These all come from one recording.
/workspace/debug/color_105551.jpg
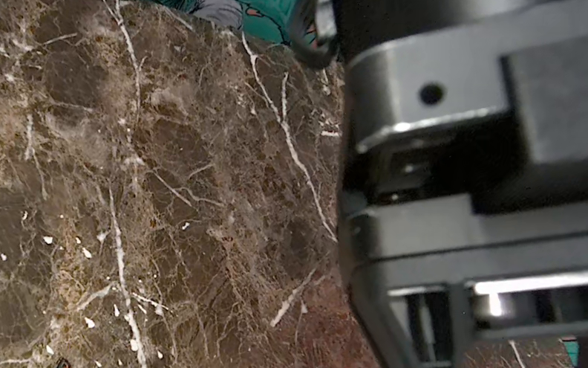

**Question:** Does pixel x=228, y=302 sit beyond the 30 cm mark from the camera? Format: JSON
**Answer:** {"answer": true}

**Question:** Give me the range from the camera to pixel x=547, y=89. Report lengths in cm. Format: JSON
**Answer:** {"answer_cm": 7.9}

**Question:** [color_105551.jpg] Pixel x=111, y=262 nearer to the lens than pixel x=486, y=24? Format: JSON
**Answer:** {"answer": false}

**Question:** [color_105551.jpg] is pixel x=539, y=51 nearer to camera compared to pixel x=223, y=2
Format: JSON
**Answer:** {"answer": true}

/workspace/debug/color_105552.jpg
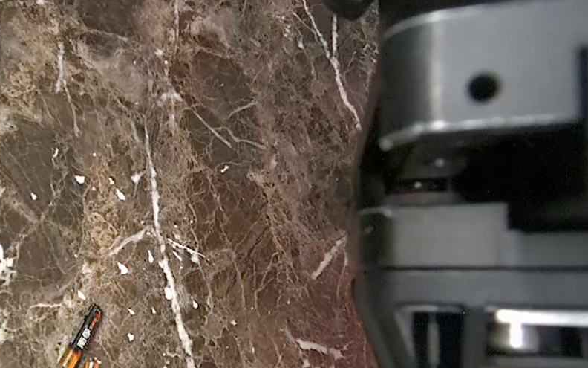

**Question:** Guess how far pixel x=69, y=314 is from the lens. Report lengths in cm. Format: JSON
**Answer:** {"answer_cm": 28.7}

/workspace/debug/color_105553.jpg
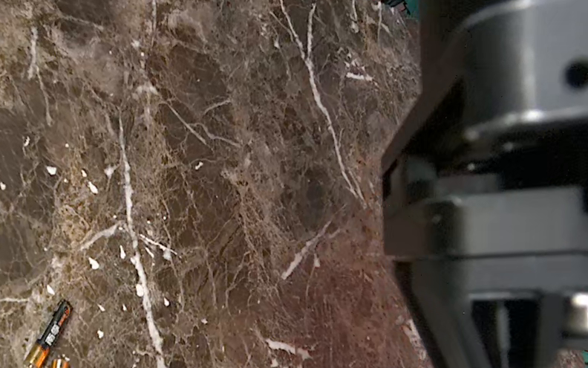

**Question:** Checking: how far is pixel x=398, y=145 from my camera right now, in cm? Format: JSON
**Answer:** {"answer_cm": 12.1}

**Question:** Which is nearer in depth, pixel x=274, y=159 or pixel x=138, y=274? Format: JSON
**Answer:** {"answer": "pixel x=138, y=274"}

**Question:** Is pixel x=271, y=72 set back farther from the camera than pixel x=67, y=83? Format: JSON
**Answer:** {"answer": true}

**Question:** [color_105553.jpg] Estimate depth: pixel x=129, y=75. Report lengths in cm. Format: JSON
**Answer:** {"answer_cm": 40.6}

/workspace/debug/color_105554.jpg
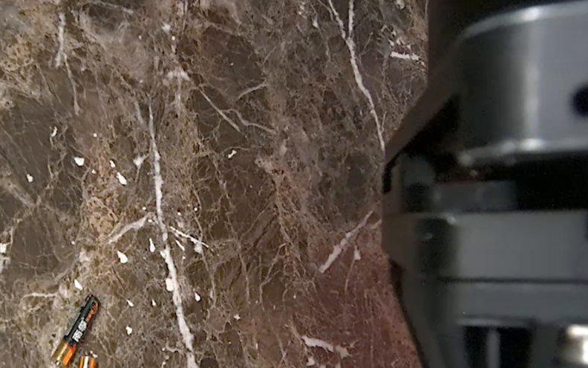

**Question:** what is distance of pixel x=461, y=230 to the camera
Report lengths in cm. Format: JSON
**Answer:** {"answer_cm": 7.6}

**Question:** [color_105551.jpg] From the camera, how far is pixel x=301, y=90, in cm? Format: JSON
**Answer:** {"answer_cm": 65.3}

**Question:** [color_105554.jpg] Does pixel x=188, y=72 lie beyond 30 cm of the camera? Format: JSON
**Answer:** {"answer": true}

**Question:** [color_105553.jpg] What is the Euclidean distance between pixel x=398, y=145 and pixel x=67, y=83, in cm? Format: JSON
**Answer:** {"answer_cm": 31.8}

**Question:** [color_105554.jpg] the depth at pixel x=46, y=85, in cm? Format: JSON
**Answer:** {"answer_cm": 33.1}

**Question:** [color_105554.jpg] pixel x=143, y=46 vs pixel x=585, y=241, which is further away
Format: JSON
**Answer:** {"answer": "pixel x=143, y=46"}

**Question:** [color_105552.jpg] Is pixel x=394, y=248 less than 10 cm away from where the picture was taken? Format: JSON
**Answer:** {"answer": true}

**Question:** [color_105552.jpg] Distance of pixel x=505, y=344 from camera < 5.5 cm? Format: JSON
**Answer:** {"answer": false}

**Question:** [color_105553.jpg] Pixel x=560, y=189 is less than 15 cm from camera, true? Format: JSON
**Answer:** {"answer": true}

